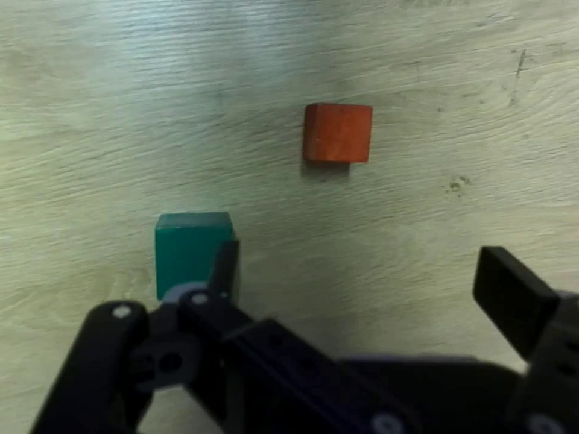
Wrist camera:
(1) Quick one: the spot at pixel 340,21 or the spot at pixel 551,181, which is farther out from the camera?
(1) the spot at pixel 340,21 (2) the spot at pixel 551,181
Solution: (2)
(2) the depth at the spot at pixel 424,46?
(1) 70.9 cm (2) 17.1 cm (3) 34.8 cm
Solution: (3)
(3) the depth at the spot at pixel 572,69?
(1) 22.5 cm (2) 37.6 cm
Solution: (2)
(4) Please report the distance between the lens and the spot at pixel 263,131.
(1) 7.9 cm (2) 12.8 cm (3) 33.6 cm (4) 20.7 cm
Solution: (3)
(5) Where along the depth axis is the spot at pixel 398,287, counting from the camera?
(1) 103.1 cm (2) 62.7 cm (3) 38.1 cm (4) 23.2 cm
Solution: (3)
(6) Taking depth into account, what's the distance between the spot at pixel 398,287 and the spot at pixel 263,131?
(1) 17.4 cm (2) 28.9 cm
Solution: (1)
(7) Checking: how far is the spot at pixel 122,346 from my camera right now?
(1) 26.5 cm (2) 43.4 cm (3) 16.1 cm (4) 9.8 cm
Solution: (4)
